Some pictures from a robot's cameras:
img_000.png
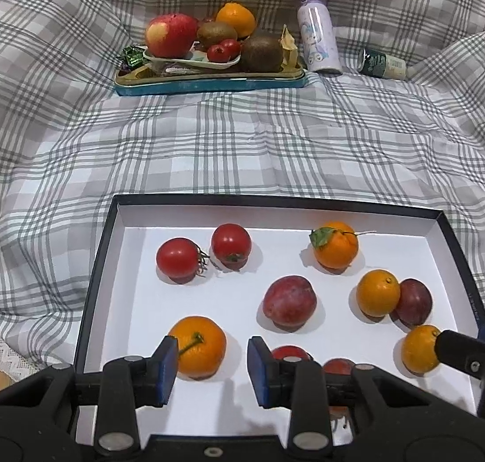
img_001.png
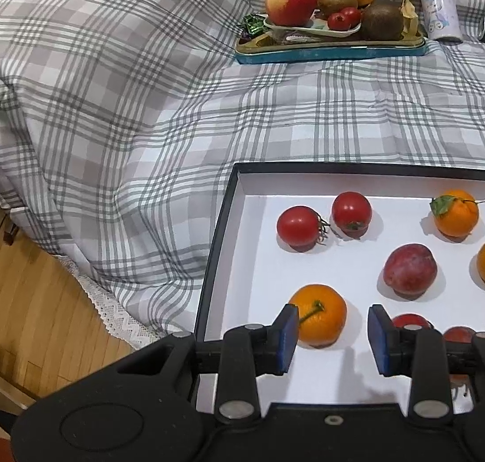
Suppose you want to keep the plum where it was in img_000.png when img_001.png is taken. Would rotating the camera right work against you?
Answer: No.
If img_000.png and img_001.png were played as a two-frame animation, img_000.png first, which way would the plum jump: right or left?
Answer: Right.
